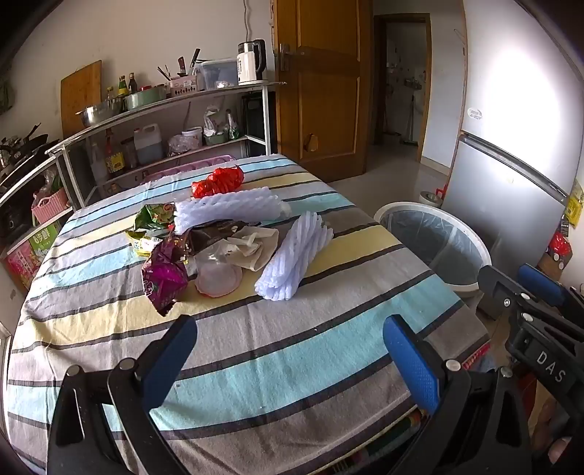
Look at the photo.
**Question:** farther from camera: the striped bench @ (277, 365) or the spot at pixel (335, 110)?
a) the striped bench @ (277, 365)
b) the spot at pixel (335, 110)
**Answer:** b)

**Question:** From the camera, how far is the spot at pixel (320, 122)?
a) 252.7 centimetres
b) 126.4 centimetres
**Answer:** b)

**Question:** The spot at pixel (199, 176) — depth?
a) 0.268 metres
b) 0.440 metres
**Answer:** b)

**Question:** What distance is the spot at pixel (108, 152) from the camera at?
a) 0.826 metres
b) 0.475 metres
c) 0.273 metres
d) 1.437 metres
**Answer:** a)

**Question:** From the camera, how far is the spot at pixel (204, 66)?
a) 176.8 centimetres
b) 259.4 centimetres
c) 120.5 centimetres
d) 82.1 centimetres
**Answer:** d)

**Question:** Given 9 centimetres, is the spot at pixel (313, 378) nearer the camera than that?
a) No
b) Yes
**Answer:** a)

